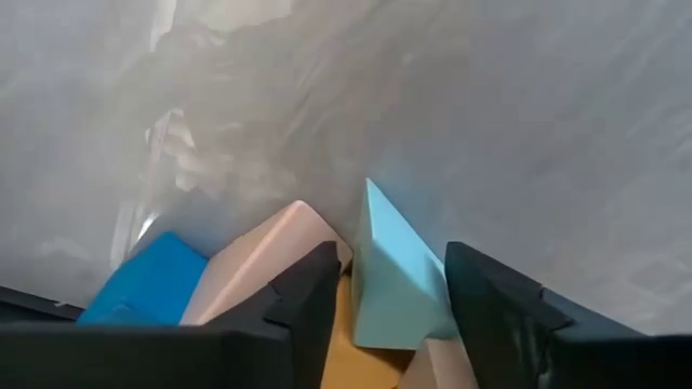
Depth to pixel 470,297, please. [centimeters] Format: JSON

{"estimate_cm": 8.4}

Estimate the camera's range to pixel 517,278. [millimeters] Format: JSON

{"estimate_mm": 78}

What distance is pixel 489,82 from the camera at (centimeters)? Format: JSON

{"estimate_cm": 9.4}

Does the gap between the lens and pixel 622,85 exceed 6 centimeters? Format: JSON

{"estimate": true}

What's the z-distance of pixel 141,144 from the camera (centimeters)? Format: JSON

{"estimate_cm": 9.9}

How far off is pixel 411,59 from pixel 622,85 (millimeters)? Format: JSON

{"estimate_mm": 60}

